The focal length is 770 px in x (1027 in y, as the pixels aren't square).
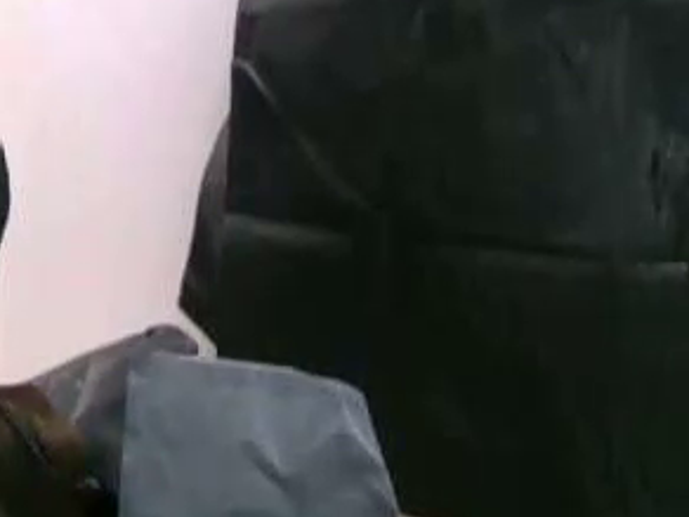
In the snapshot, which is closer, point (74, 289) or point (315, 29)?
point (315, 29)

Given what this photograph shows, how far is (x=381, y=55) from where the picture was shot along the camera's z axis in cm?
38.6

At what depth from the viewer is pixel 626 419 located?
0.399 meters

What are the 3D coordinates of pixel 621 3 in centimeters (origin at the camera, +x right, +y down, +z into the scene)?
(12.7, -8.9, 36.7)

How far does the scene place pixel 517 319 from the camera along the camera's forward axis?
399mm

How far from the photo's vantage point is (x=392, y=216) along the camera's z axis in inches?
15.74

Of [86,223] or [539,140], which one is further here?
[86,223]

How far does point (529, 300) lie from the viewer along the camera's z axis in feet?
1.297

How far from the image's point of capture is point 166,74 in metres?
0.470

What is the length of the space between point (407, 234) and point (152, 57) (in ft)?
0.621

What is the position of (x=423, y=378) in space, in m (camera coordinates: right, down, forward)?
(0.039, 0.046, 0.416)

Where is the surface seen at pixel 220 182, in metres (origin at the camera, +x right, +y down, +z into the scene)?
(-0.073, -0.033, 0.441)

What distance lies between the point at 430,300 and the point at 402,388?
40 mm

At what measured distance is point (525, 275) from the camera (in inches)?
15.46

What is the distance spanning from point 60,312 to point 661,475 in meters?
0.376

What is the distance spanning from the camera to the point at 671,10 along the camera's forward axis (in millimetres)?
366

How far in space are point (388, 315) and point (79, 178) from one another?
0.755ft

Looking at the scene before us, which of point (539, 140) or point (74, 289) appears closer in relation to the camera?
point (539, 140)

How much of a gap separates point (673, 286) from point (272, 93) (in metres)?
0.206

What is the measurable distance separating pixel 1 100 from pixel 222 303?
0.218 meters

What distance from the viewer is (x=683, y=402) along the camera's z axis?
0.391 m
